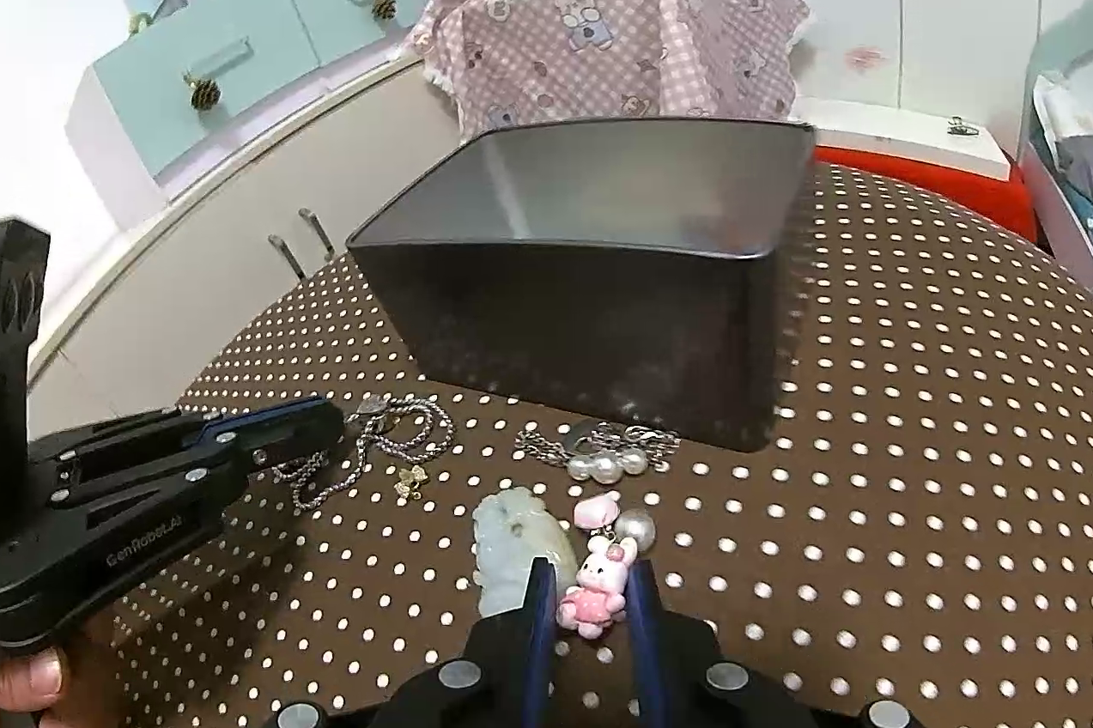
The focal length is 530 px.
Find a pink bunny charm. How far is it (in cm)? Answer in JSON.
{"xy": [592, 607], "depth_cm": 12.7}
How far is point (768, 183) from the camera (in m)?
0.125
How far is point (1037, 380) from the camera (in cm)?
14.1
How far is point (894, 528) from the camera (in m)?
0.128
